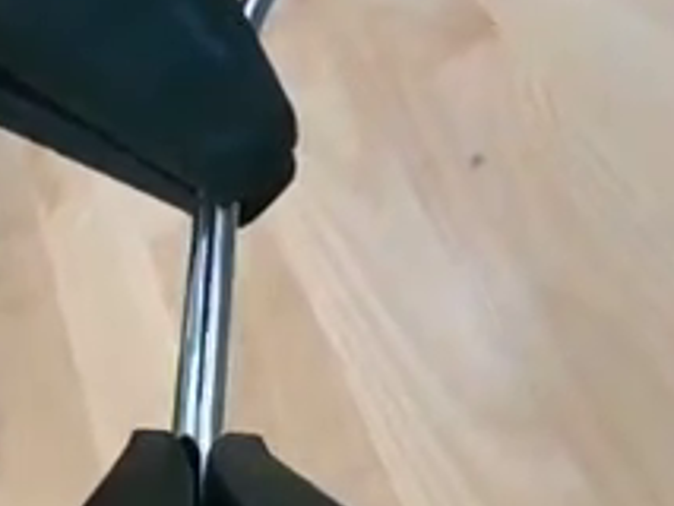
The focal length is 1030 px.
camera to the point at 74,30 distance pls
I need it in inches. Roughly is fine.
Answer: Approximately 4 in.
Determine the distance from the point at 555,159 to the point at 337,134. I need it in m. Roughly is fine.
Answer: Just about 0.08 m.
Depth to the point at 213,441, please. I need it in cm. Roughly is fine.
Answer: It's 10 cm away.
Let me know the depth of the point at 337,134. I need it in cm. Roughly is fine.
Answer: Looks like 36 cm.
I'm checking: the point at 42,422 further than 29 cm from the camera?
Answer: Yep.
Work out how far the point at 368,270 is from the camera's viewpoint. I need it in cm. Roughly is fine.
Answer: It's roughly 33 cm from the lens.
